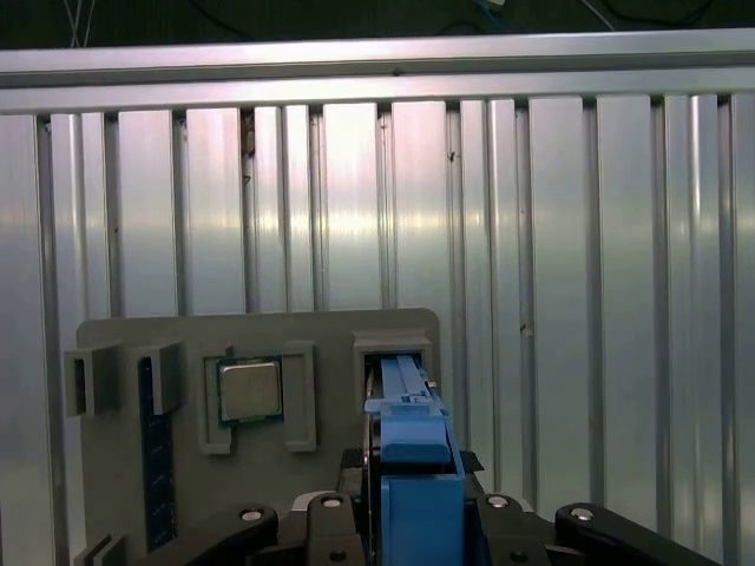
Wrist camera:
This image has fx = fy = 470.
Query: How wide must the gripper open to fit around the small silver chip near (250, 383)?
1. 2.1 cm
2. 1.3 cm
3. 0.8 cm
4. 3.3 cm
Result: 4
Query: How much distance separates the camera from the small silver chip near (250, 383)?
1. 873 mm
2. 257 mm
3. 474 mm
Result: 2
